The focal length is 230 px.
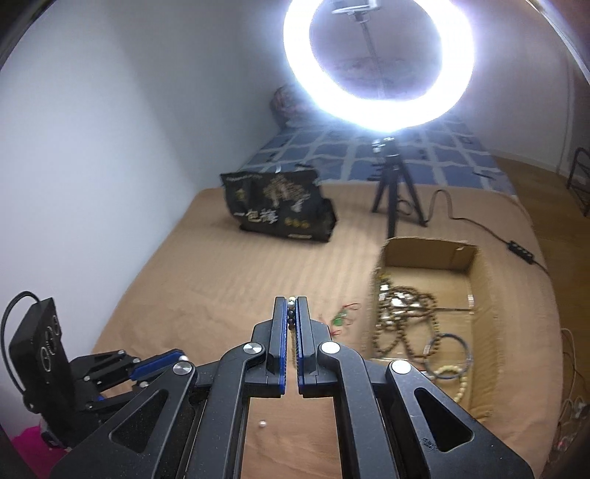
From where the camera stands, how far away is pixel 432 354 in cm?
22.5

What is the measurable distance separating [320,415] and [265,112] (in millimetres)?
1178

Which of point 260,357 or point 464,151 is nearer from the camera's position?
point 260,357

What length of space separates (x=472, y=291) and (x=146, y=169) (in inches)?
31.09

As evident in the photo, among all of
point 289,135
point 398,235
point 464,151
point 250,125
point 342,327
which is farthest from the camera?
point 289,135

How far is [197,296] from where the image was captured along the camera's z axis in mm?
423

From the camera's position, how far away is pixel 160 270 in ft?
1.669

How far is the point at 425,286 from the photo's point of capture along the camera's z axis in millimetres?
304

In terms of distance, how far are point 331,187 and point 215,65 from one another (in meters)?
0.683

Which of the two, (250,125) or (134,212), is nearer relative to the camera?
(134,212)

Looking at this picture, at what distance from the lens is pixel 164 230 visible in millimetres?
614

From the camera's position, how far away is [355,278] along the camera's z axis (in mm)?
363

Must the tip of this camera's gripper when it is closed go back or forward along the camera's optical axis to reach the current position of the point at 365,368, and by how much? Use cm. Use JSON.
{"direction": "back", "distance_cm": 6.3}

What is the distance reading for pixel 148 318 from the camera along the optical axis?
0.408 m

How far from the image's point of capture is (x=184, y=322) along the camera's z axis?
0.382m

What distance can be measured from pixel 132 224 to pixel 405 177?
65.2 centimetres

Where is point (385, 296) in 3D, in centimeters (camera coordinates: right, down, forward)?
(14.1, 7.6, 31.1)

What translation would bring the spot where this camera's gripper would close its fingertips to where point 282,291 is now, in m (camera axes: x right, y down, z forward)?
(-0.015, 0.043, 0.255)

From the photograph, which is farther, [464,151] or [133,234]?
[464,151]

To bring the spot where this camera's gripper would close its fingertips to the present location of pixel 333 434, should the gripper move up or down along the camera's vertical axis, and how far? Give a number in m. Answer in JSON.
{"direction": "down", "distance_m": 0.197}

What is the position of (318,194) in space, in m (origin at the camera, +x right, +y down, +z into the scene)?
(0.048, -0.086, 0.380)

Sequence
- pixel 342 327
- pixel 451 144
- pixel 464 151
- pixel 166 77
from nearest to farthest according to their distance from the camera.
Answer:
pixel 342 327
pixel 166 77
pixel 464 151
pixel 451 144

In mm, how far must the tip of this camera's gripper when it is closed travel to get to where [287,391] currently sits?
207

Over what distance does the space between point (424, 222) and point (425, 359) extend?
0.273 m

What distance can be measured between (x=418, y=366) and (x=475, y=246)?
0.638ft

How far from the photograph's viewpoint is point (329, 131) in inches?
36.38

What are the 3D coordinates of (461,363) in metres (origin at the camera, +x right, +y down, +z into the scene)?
(0.226, 0.158, 0.205)
